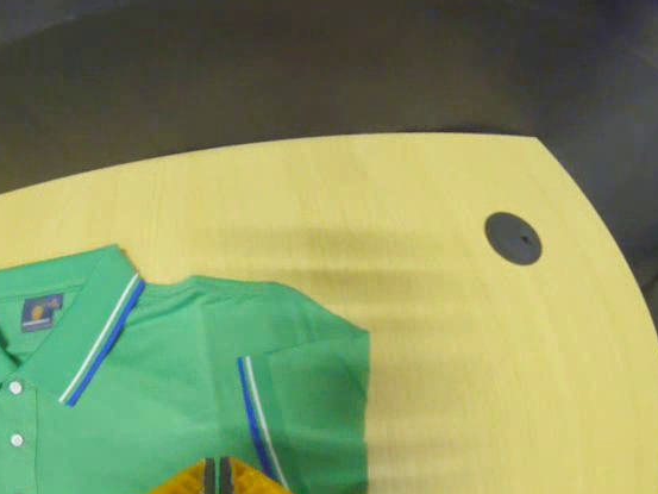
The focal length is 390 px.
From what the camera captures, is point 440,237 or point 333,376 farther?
point 440,237

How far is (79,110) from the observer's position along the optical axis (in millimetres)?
236

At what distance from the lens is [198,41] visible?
219 millimetres

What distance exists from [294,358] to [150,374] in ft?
0.29

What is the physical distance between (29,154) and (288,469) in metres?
0.35

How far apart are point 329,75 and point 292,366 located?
244 mm

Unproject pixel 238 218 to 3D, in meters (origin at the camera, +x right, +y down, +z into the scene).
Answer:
(-0.067, -0.025, 0.282)

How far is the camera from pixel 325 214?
11.46 inches

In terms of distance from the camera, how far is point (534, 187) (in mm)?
343

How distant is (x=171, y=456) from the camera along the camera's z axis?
0.16m

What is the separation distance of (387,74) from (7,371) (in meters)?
0.38

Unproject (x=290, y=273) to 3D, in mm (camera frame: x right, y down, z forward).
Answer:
(-25, 20, 256)

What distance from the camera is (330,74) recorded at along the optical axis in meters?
0.28

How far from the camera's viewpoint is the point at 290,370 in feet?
0.70

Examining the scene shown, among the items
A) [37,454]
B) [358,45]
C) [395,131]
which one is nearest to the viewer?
[37,454]

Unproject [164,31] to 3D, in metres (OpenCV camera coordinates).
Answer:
(-0.094, -0.171, 0.203)

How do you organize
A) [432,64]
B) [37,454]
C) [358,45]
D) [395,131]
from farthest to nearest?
[395,131] → [432,64] → [358,45] → [37,454]

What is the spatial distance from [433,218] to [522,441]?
0.20m

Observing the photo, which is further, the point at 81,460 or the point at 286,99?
the point at 286,99

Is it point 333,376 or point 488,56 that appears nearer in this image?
point 333,376

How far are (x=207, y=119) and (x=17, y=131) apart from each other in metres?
0.17

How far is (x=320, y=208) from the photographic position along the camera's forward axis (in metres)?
0.29

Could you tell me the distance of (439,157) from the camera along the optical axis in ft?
1.15
